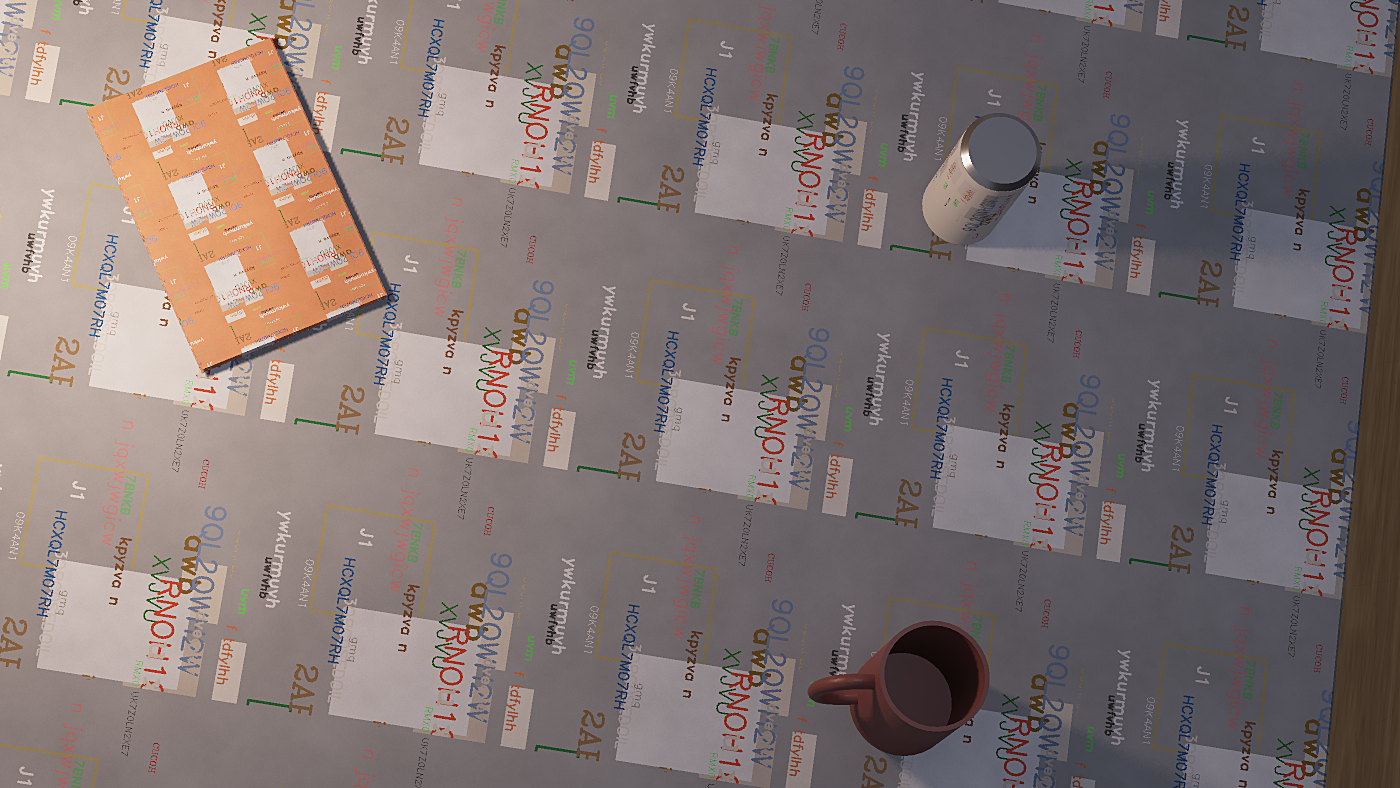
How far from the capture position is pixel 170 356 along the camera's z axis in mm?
2454

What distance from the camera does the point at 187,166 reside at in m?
2.48

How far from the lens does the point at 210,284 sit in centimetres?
245.9

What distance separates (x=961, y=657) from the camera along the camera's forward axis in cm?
241.2

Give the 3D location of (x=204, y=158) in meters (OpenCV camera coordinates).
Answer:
(-0.325, -0.155, 2.479)

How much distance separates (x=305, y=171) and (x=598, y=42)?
22.0 centimetres

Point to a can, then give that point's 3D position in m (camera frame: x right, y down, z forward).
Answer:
(981, 178), at (0.180, -0.138, 2.421)

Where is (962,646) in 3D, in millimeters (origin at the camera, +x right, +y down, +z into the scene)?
(166, 160, 2395)

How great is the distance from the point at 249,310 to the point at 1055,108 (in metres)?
0.57

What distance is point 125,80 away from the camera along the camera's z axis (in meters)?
2.49

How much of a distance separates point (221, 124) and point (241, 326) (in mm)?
138

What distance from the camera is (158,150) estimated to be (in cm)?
247.6

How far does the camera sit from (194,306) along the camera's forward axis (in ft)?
8.05

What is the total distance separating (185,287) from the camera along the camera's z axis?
8.059 feet

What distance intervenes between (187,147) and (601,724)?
0.47 metres
